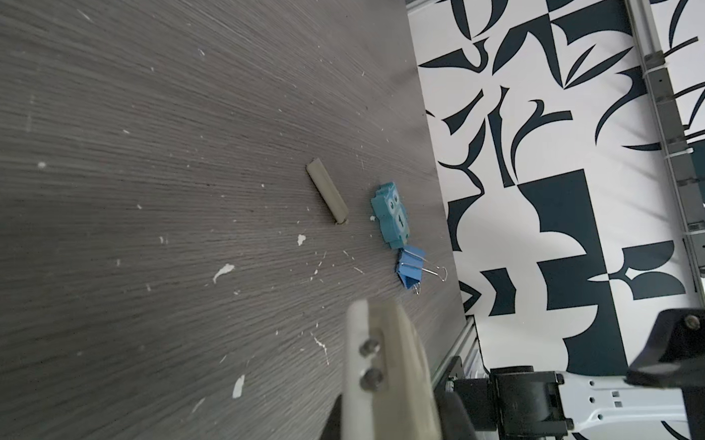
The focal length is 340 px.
real distance the point at (305, 88) to the point at (296, 229) (cm):
13.0
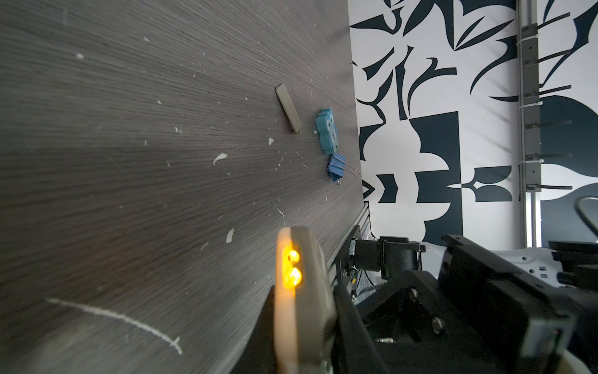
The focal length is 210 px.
real distance the point at (106, 299) to the point at (538, 356) (cm):
19.3
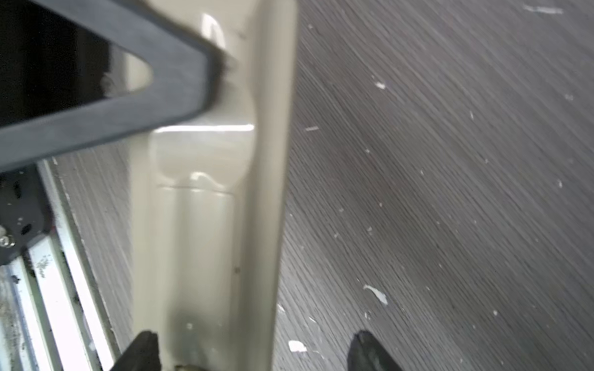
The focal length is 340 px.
real distance the point at (55, 355) to the point at (520, 61) (cm):
39.0
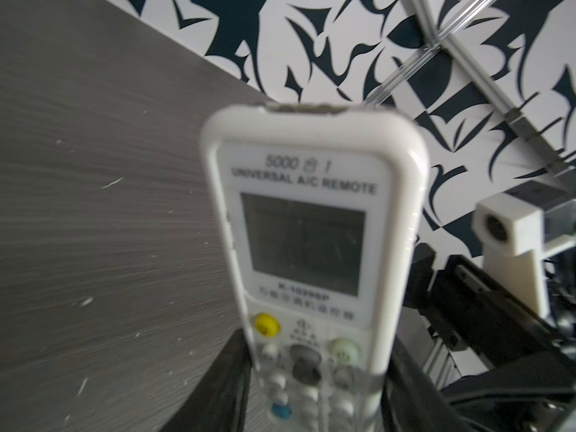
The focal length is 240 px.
real distance the point at (119, 17) to the point at (564, 42) (cm):
96.2
